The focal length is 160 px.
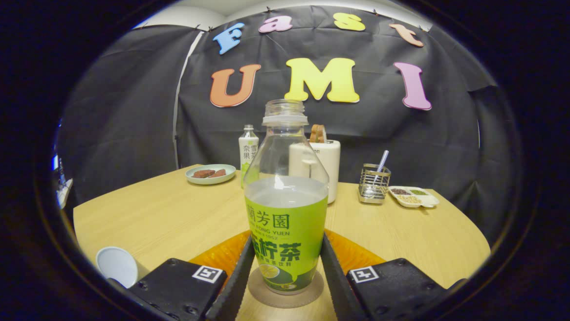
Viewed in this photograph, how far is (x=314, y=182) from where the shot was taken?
97 mm

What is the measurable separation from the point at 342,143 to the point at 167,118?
43.09 inches

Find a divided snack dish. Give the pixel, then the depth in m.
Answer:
(413, 196), 0.348 m

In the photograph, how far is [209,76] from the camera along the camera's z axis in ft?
2.54

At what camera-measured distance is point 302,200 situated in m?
0.09

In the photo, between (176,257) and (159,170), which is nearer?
(176,257)

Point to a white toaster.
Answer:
[325,160]

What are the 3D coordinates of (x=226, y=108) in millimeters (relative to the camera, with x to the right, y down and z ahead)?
(-313, -323, 762)

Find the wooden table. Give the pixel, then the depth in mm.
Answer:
(167, 220), 258 mm

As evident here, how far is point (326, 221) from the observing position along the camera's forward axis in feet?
0.97

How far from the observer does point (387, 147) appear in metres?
0.56

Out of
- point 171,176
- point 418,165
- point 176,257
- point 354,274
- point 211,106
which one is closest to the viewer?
point 354,274

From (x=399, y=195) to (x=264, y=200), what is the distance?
0.46 m

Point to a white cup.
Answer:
(117, 266)

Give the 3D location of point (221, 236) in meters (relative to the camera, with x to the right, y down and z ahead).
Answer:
(-0.118, 0.156, 0.238)

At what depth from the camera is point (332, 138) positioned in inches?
24.75

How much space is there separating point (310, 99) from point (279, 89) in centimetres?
16.1

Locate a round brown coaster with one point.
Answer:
(309, 296)

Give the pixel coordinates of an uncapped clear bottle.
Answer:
(286, 210)

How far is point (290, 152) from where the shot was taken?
0.10 meters

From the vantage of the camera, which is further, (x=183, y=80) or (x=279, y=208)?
(x=183, y=80)

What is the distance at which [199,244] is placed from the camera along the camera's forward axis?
0.20 meters
